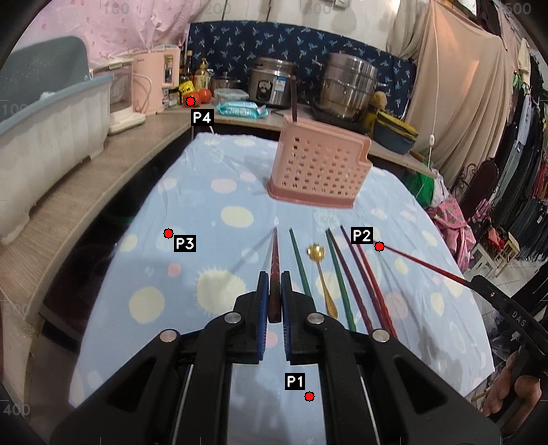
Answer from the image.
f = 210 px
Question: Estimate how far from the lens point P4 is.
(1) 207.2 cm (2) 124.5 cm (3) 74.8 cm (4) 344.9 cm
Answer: 3

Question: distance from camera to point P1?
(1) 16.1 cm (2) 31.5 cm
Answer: 1

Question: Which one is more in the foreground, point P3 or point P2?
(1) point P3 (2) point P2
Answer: 1

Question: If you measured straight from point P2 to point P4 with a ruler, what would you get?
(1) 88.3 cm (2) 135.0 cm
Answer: 1

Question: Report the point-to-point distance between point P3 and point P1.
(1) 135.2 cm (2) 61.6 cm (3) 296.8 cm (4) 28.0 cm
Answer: 4

